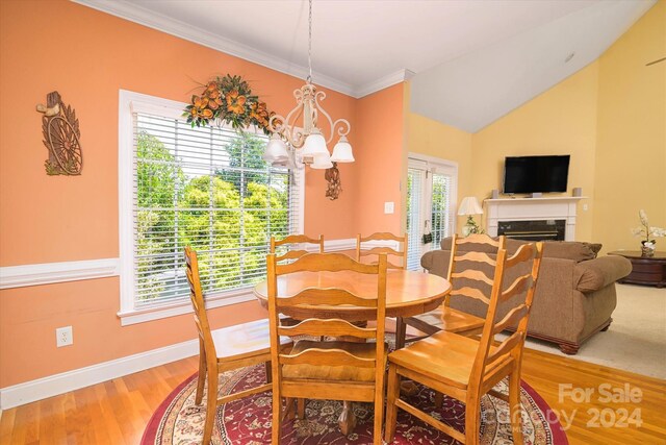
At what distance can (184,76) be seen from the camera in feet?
8.36

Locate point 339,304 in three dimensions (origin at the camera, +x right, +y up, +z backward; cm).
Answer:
(3, -33, -128)

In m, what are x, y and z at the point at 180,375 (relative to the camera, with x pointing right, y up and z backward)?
(-1.11, -1.11, -2.30)

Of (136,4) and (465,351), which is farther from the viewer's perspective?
(136,4)

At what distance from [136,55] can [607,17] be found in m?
6.36

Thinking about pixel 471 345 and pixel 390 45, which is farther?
pixel 390 45

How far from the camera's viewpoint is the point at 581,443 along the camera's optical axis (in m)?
1.61

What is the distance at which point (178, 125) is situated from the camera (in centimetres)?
254

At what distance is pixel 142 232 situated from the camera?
238 centimetres

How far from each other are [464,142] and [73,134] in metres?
6.05

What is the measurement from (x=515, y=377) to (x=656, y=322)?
3165mm

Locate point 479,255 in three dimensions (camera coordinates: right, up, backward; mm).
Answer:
(950, -216, -2057)

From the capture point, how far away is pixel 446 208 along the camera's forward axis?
588 cm

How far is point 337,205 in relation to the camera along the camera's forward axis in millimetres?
3693

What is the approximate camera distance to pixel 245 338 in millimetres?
1772

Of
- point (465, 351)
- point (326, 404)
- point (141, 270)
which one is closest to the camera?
point (465, 351)

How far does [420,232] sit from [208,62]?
154 inches

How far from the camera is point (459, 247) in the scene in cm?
333

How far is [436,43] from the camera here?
112 inches

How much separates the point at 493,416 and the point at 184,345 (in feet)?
7.45

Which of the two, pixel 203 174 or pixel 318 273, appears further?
pixel 203 174

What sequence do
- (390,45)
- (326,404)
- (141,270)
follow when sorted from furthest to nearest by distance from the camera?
(390,45), (141,270), (326,404)

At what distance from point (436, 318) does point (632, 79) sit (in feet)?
22.0
